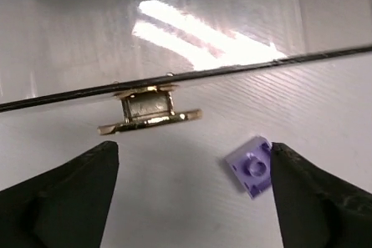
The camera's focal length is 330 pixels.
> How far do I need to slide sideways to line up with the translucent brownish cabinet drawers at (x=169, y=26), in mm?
left: 22 millimeters
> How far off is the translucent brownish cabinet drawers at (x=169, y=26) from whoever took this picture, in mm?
244 millimeters
